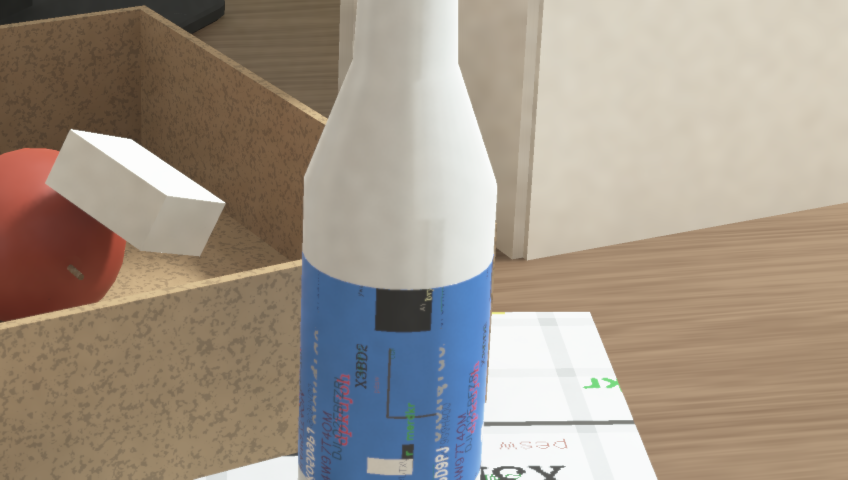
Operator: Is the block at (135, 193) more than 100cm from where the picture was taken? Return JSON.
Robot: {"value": false}
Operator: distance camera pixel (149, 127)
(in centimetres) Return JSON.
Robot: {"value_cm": 105.2}
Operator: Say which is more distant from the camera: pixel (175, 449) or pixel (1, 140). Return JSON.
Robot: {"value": "pixel (1, 140)"}
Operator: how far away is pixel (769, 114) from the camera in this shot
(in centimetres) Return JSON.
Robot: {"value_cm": 100.6}
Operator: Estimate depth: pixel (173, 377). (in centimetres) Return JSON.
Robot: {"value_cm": 75.7}
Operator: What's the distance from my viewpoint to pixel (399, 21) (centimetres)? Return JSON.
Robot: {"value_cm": 64.1}
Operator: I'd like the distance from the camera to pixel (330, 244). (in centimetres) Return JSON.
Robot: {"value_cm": 66.1}
